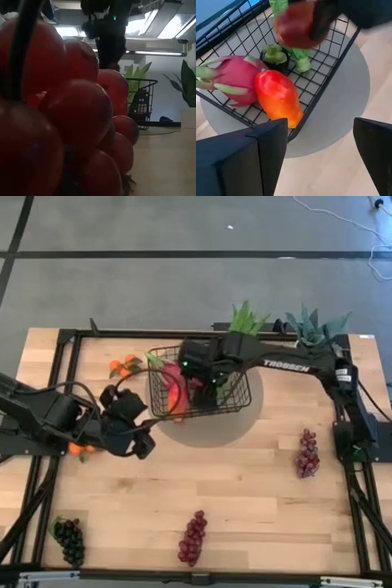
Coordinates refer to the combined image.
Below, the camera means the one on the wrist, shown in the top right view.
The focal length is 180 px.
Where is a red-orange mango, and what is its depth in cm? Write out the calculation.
Location: (279, 99)
Edges: (260, 105), (298, 94)
Size in the image = √((298 - 260)² + (105 - 94)²) = 40 px
Actual size ≈ 6.0 cm
Depth = focal length · actual size / size in the image = 180 · 6.0 / 40 = 27.0 cm
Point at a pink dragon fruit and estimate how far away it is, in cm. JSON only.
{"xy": [232, 79], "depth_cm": 25.6}
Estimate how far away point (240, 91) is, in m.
0.26
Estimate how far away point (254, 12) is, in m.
0.50
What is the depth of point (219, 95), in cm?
37.3
